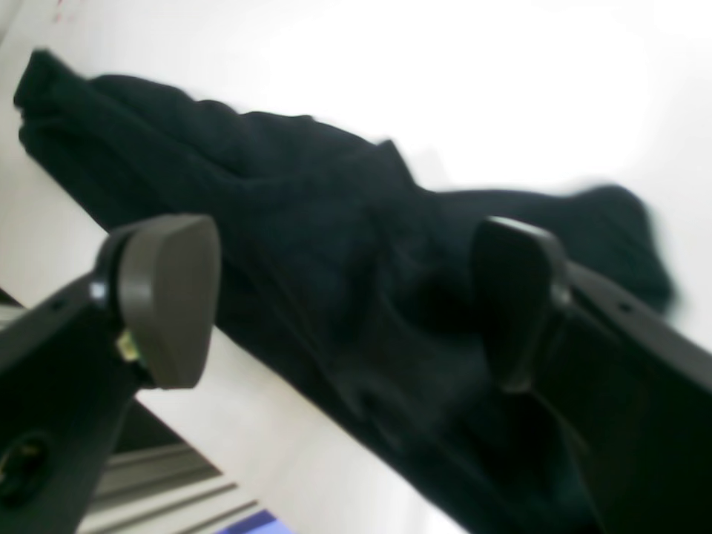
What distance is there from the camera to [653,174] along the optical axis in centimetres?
25.0

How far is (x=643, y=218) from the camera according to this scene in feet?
0.80

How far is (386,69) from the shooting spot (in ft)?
1.06

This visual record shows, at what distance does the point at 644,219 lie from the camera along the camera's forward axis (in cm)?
24.3
